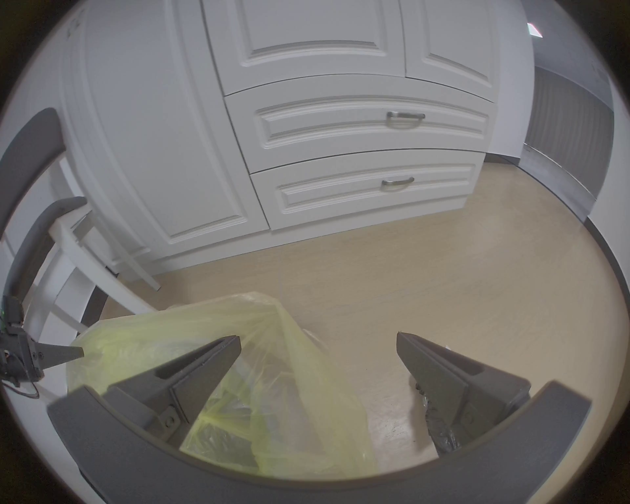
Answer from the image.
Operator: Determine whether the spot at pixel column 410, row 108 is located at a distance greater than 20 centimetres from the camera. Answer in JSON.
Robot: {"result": true}
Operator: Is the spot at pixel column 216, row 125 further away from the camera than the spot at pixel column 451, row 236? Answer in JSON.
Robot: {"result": false}
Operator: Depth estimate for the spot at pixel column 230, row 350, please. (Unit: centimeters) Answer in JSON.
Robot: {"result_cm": 7.7}
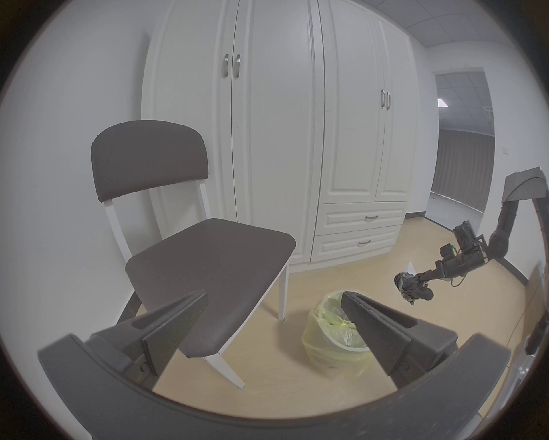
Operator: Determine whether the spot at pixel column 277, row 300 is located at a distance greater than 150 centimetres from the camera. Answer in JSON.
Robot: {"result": false}
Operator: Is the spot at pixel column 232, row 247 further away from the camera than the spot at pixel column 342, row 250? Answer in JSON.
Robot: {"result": false}
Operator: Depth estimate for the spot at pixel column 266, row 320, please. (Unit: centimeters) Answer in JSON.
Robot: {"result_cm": 59.9}
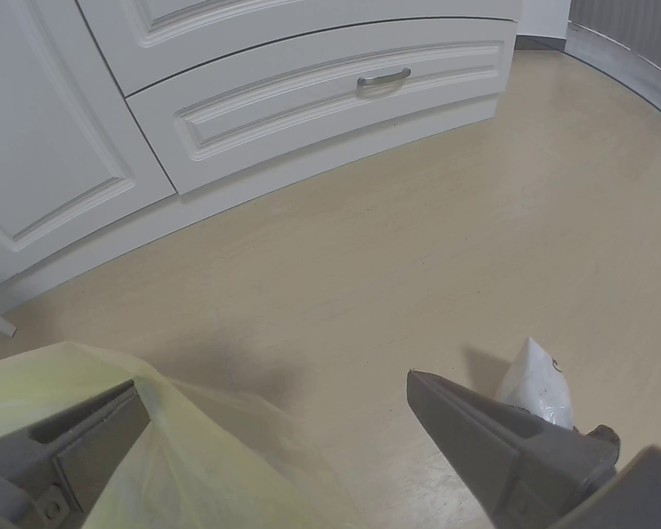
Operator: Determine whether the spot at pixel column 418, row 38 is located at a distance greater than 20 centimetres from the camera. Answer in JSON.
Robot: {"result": true}
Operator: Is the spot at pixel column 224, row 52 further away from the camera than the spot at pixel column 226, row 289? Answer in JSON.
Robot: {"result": false}
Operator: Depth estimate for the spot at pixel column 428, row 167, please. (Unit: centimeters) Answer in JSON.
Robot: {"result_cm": 51.3}
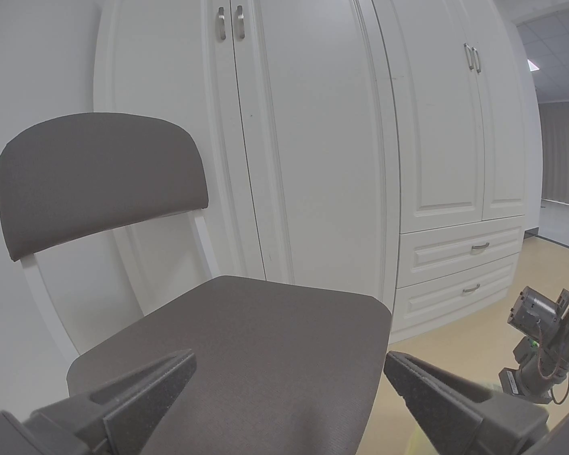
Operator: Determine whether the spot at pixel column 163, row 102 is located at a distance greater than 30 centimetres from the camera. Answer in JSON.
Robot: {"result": true}
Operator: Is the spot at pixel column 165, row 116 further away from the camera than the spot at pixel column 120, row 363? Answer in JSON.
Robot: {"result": true}
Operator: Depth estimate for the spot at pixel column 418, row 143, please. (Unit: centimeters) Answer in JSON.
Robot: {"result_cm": 51.5}
